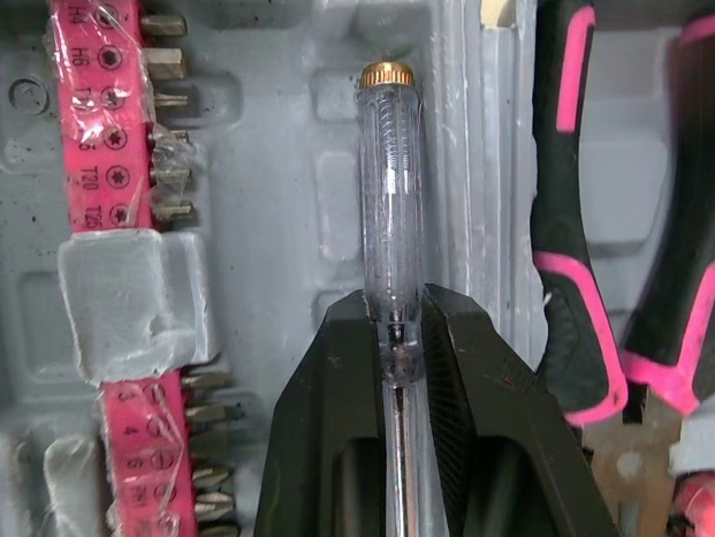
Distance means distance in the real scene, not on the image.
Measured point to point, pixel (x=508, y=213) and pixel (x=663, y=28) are 6 centimetres apart.
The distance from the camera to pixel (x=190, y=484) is 11 centimetres.
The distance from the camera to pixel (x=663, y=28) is 11 centimetres.
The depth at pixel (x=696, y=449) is 12 centimetres.
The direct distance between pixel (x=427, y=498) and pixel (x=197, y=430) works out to 6 centimetres.
